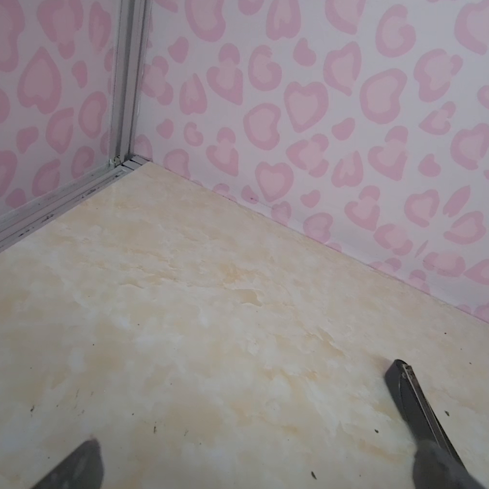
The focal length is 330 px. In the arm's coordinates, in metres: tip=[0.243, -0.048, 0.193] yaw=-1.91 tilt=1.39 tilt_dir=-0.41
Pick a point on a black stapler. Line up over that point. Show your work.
Black stapler: pixel (413, 402)
Where the gripper would land: below the image
Error right in the image: about 0.256 m
Error up in the image: about 0.165 m
Image right, in the arm's axes = (cos(yaw), sin(yaw)) = (cos(-1.91), sin(-1.91)) = (-0.333, -0.943)
Image up, in the arm's axes = (-sin(yaw), cos(yaw)) = (0.943, -0.333)
Move = error right * image right + error up * image up = 0.256 * (-0.333, -0.943) + 0.165 * (0.943, -0.333) = (0.070, -0.296) m
Goal = tip + move = (0.243, -0.048) + (0.070, -0.296) = (0.313, -0.344) m
Distance to move = sqrt(0.070^2 + (-0.296)^2) = 0.304 m
Lined up to begin with (within 0.02 m)? 0.304 >= 0.02, so no
